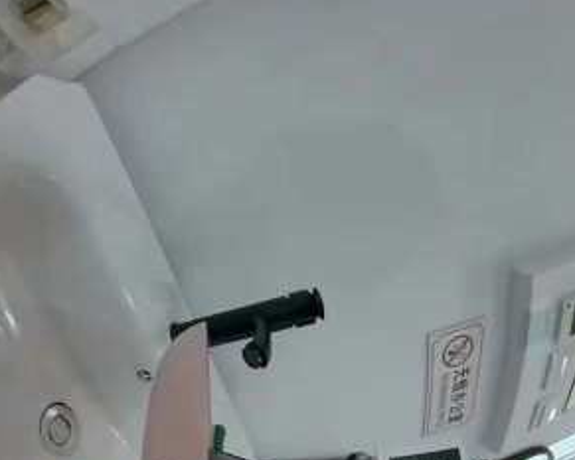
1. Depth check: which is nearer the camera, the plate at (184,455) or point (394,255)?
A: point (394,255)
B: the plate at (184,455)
B
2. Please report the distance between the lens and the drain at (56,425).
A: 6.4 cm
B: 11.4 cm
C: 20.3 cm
C
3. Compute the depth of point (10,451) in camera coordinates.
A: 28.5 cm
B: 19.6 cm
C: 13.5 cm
C
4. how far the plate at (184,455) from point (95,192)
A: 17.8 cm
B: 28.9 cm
B
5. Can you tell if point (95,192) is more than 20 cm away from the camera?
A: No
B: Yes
B
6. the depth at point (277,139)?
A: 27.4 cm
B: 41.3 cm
B
